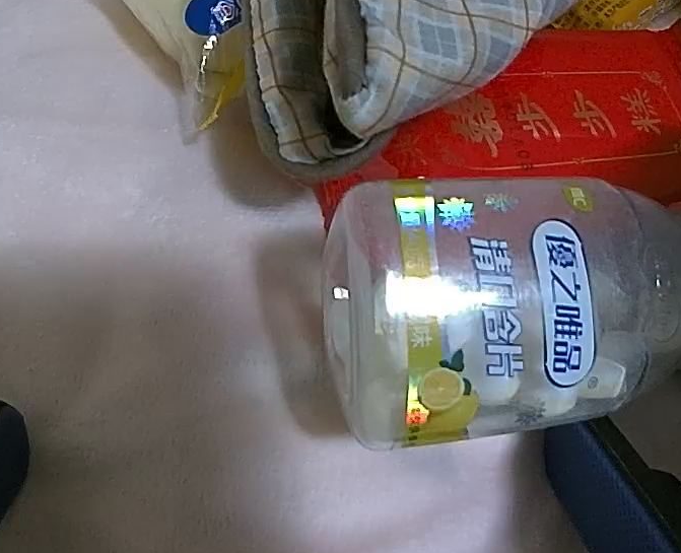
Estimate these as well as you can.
Input: Pixel (647, 132) is how far from the camera?
Options: 21.8 cm | 35.5 cm | 57.9 cm | 13.3 cm
Output: 13.3 cm
Input: Okay, pixel (126, 23) versus pixel (589, 425): which one's closer to the camera?
Options: pixel (126, 23) | pixel (589, 425)
Output: pixel (589, 425)
Input: From the camera, how far is pixel (574, 435)?
Options: 9.4 cm | 18.5 cm
Output: 9.4 cm
Input: Is it pixel (312, 462) or pixel (482, 341) that's closer to the camera?
Options: pixel (312, 462) | pixel (482, 341)
Output: pixel (482, 341)
Input: Give me the depth of pixel (450, 63).
Options: 2.6 cm | 6.2 cm | 4.0 cm | 9.6 cm
Output: 9.6 cm
